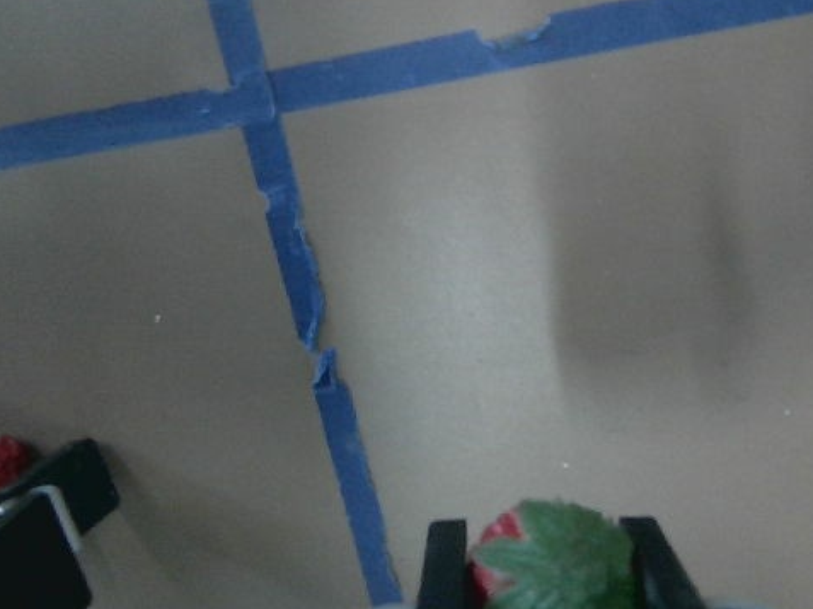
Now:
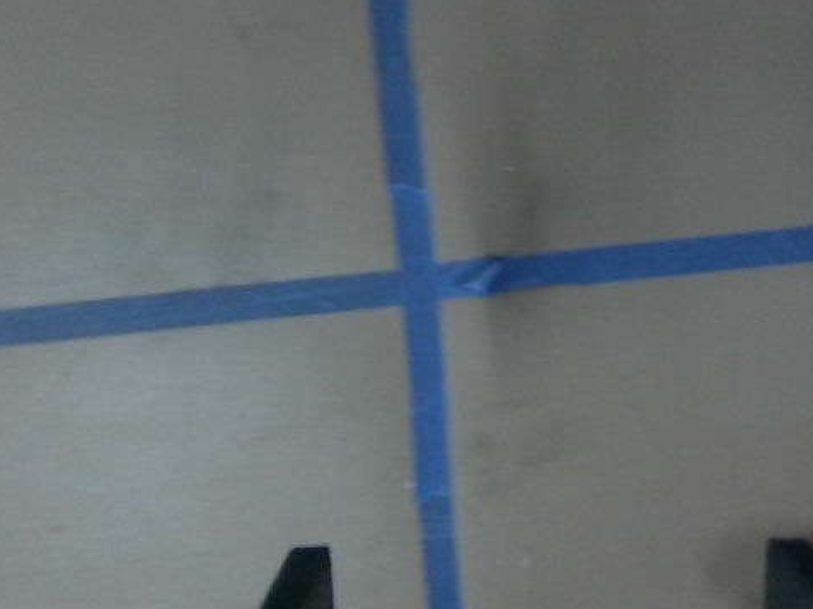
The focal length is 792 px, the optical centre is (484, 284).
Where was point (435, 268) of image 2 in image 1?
out of view
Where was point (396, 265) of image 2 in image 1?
out of view
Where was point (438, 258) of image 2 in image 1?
out of view
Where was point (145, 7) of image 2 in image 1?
out of view
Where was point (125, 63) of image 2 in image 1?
out of view
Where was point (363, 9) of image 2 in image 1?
out of view
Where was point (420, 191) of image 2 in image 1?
out of view
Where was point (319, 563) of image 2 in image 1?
on the gripper
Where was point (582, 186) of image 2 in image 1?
out of view
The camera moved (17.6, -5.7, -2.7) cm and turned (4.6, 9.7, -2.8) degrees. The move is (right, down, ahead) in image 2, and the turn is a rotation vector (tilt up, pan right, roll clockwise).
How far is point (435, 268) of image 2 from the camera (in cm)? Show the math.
In image 1: out of view, so can't triangulate
Depth by eye: about 20.8 cm
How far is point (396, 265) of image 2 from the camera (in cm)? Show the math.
In image 1: out of view, so can't triangulate
Depth by eye: about 20.7 cm
